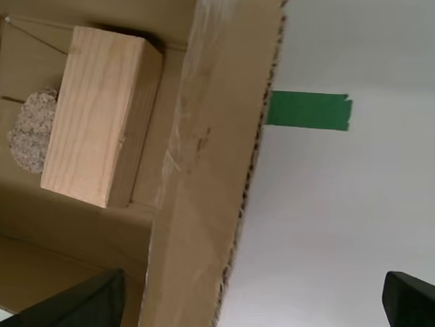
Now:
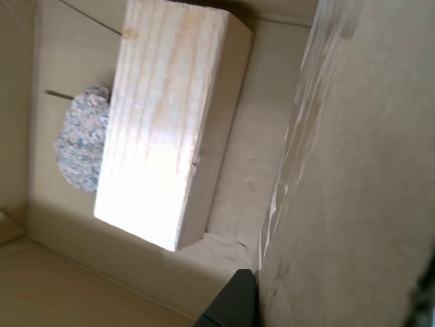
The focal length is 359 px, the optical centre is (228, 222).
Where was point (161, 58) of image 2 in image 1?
[97, 67]
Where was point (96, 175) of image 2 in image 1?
[42, 159]
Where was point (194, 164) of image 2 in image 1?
[120, 141]
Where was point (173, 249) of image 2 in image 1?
[104, 205]
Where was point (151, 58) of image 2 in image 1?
[90, 67]
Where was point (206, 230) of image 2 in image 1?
[131, 200]
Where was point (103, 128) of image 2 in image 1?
[51, 120]
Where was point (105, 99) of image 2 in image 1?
[53, 97]
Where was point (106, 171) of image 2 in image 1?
[52, 151]
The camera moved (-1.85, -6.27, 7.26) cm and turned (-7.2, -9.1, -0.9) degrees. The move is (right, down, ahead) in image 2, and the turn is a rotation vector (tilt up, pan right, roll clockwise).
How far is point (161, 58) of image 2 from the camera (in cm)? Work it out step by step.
Same point in image 1: (97, 67)
Lens distortion: small
Without the rotation = (97, 67) rotated by (7.2, 9.1, 0.9) degrees = (155, 17)
Shift in y = 17 - 58 = -41 px
Pixels from centre = 17 - 222 = -205 px
Depth = (focal length · move down - pixels from centre · move ahead) / shift = (359 · (-6.27) - (-205) · 7.26) / (-41) = (-2250.93 - (-1488.3)) / (-41) = -762.63 / (-41) = 18.6 cm
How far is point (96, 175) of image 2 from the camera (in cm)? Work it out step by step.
Same point in image 1: (42, 159)
Lens distortion: small
Without the rotation = (42, 159) rotated by (7.2, 9.1, 0.9) degrees = (106, 115)
Shift in y = 115 - 175 = -60 px
Pixels from centre = 115 - 222 = -107 px
Depth = (focal length · move down - pixels from centre · move ahead) / shift = (359 · (-6.27) - (-107) · 7.26) / (-60) = (-2250.93 - (-776.82)) / (-60) = -1474.11 / (-60) = 24.6 cm
